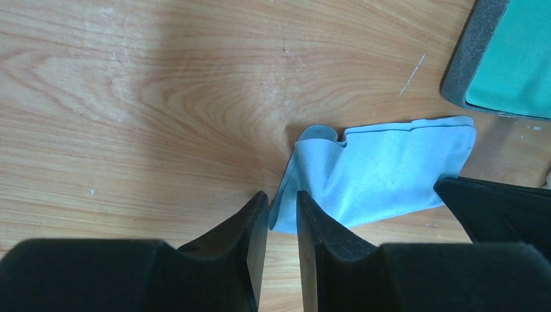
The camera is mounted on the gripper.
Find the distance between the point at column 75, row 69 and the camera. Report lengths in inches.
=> around 3.9 inches
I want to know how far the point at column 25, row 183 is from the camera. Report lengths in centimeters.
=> around 11.2 centimeters
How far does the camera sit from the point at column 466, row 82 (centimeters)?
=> around 13.9 centimeters
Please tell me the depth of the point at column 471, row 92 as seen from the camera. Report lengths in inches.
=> around 6.1 inches
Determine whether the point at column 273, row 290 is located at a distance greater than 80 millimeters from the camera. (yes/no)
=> yes
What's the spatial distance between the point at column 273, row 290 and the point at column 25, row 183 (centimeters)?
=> around 15.2 centimeters
